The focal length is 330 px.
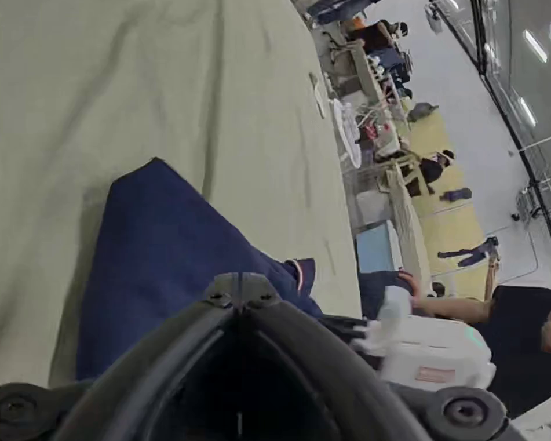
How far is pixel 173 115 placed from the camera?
30.3cm

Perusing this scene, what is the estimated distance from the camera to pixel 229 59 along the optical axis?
1.428 ft

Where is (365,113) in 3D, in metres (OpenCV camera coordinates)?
(1.075, -1.209, 3.630)

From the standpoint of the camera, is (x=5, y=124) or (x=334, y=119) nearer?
(x=5, y=124)

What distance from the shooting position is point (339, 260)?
71.3 centimetres

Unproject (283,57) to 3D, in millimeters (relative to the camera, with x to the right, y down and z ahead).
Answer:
(24, -374, 694)

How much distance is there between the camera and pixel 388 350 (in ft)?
1.006

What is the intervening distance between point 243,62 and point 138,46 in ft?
0.807

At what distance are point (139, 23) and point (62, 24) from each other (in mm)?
103

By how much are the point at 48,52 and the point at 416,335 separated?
0.412m

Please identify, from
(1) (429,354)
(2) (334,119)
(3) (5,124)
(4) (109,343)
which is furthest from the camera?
(2) (334,119)

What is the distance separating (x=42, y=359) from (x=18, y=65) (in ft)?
0.621

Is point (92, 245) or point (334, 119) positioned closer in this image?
point (92, 245)

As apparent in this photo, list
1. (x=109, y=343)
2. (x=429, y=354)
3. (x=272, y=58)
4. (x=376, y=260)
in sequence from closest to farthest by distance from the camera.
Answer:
(x=109, y=343) → (x=429, y=354) → (x=272, y=58) → (x=376, y=260)

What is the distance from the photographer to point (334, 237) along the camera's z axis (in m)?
0.707

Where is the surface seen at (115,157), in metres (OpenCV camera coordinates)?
(-0.124, -0.045, 0.231)

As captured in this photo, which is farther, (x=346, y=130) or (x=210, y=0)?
(x=346, y=130)

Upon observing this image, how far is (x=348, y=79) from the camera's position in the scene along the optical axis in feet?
13.836

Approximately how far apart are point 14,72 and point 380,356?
388 mm

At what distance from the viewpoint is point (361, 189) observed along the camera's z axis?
3.571 m

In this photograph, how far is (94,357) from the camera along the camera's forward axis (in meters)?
0.179

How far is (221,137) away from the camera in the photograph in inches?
14.86

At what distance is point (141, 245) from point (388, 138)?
4.502 meters
